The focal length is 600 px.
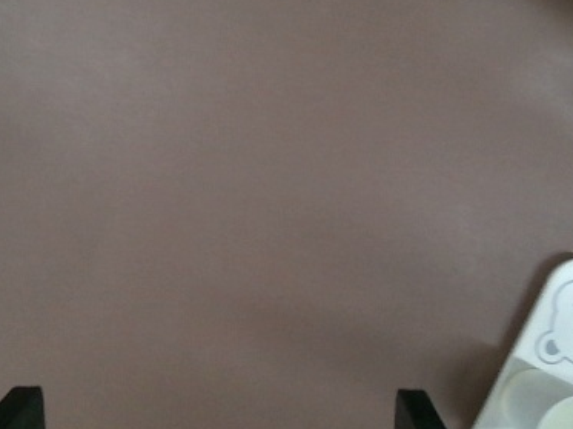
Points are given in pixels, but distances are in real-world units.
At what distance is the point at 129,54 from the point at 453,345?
1.266 feet

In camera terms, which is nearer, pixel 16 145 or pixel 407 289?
pixel 16 145

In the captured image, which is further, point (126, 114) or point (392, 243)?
point (392, 243)

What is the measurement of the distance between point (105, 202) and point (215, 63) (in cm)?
15.2

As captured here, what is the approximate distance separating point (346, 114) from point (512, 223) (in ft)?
0.591

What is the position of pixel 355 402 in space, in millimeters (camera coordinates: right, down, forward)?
(62, 170, 549)

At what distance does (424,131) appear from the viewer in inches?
20.80

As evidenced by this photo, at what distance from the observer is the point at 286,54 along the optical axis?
509 millimetres

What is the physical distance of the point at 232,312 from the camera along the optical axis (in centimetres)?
52.9

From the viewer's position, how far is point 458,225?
0.541 meters

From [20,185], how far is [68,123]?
6.7cm

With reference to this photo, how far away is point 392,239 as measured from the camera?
536 millimetres

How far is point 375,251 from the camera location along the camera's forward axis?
0.536 m

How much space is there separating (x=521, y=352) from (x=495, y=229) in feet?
0.379

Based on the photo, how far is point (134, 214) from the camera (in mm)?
511

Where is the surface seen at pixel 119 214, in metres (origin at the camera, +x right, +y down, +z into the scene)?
(-0.145, 0.000, 0.509)

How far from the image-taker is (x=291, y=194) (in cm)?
52.3

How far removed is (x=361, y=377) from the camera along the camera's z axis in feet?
1.796

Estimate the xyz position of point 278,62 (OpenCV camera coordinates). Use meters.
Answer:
(-0.007, -0.131, 0.509)

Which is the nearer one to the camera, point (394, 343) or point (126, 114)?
point (126, 114)

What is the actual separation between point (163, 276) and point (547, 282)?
34.5 centimetres
